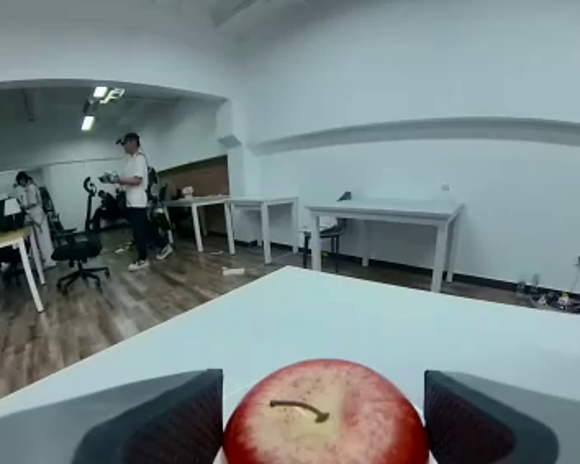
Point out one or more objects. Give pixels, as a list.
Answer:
- apple [326, 458]

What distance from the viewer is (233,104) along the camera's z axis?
10.942ft

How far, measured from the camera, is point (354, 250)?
2.771 meters

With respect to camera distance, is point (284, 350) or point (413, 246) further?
point (413, 246)

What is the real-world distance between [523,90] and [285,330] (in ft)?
8.059

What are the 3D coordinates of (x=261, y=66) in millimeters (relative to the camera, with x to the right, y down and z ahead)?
(-431, -2197, 3052)

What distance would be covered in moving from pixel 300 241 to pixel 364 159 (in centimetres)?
135.6

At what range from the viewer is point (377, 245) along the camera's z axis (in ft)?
8.443

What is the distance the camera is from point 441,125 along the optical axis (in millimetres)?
1914

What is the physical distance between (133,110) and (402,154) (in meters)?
6.368

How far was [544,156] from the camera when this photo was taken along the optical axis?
1365 millimetres

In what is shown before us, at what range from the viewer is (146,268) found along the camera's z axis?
2926mm

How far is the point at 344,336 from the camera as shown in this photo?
24.0 cm

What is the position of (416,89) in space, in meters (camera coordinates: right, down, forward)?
(1.092, -1.321, 1.916)

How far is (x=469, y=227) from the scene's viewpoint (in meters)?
1.897

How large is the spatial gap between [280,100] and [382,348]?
3252 mm

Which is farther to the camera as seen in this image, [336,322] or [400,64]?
[400,64]

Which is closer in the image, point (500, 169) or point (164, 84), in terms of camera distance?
point (500, 169)
